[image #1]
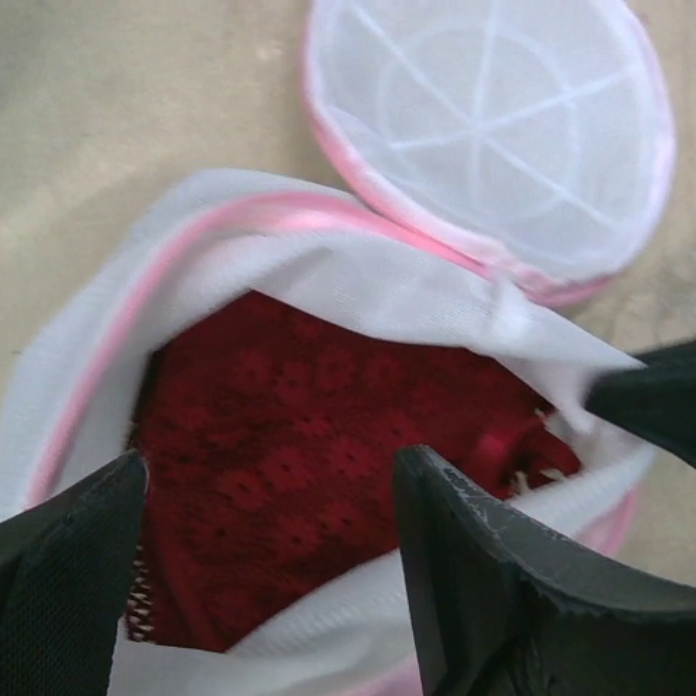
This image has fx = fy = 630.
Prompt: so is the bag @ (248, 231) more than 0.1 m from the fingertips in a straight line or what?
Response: Nope.

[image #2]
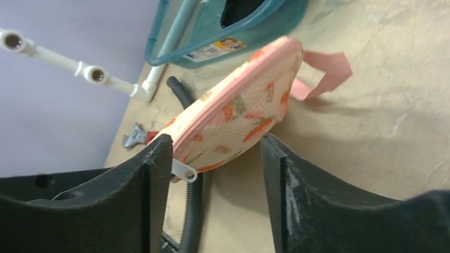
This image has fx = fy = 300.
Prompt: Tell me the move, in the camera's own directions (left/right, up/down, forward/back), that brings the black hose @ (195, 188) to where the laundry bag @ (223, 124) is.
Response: 0.038 m right / 0.109 m up / 0.270 m back.

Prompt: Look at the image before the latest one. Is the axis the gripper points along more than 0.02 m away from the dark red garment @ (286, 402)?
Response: Yep.

